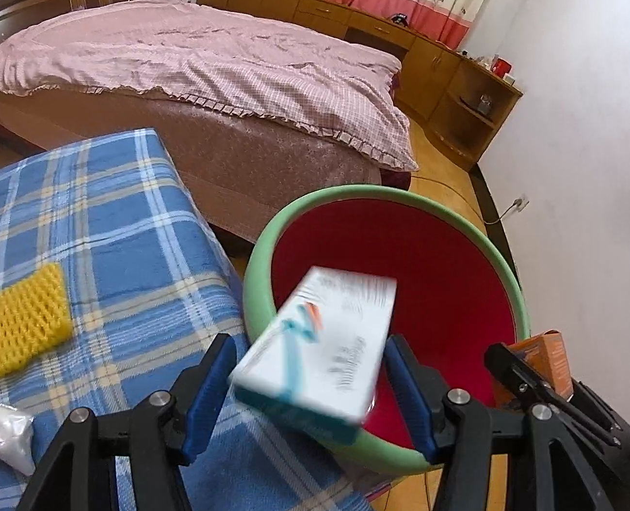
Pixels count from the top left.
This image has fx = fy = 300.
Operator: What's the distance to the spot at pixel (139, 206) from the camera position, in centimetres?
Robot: 21.1 centimetres from the camera.
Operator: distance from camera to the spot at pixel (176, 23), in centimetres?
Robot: Estimated at 105.6 centimetres.
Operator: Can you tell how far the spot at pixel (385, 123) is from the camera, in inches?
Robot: Its depth is about 24.5 inches.
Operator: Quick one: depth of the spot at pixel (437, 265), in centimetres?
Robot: I'd estimate 30.5 centimetres.
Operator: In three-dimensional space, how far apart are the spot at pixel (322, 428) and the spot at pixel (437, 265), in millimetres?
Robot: I get 258 millimetres.
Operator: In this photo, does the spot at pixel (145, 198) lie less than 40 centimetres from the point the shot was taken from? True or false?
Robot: True.
